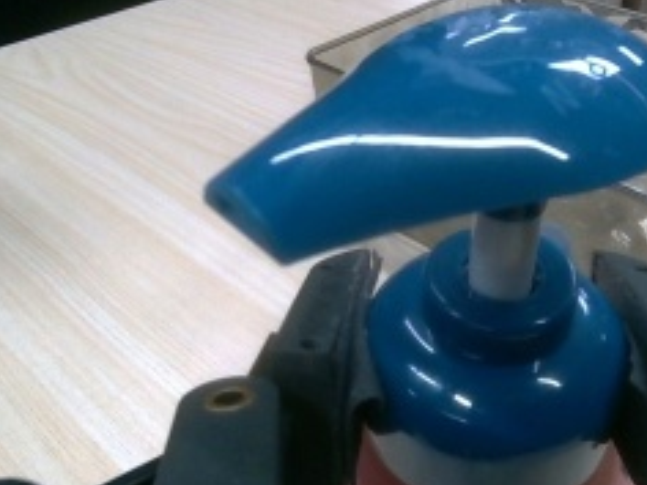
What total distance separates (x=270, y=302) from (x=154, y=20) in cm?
36.4

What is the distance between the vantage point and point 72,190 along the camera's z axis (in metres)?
0.352

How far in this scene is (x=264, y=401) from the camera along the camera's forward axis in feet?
0.222

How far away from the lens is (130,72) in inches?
18.23

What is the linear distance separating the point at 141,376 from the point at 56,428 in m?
0.033

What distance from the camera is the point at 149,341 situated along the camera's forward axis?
262 mm

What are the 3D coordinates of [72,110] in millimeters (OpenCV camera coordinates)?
(-161, -86, 425)

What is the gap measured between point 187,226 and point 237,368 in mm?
100

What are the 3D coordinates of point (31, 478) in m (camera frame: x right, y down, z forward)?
(-0.098, 0.081, 0.221)

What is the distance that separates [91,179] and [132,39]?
0.198 meters

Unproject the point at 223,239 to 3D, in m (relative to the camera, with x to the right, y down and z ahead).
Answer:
(-0.048, -0.001, 0.307)

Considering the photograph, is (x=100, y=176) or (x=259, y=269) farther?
(x=100, y=176)

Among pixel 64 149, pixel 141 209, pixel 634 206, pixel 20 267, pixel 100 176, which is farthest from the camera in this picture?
pixel 64 149

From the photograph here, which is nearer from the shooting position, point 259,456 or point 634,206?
point 259,456

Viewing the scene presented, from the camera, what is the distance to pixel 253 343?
25.4 cm

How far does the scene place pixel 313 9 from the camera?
1.769ft

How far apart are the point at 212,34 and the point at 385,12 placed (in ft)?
0.486

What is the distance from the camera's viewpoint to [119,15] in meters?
0.555

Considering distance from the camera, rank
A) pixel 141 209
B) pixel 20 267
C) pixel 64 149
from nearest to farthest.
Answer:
pixel 20 267 → pixel 141 209 → pixel 64 149

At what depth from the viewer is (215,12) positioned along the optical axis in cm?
54.7

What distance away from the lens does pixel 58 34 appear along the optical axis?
52.9 centimetres

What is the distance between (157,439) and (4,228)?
166 millimetres
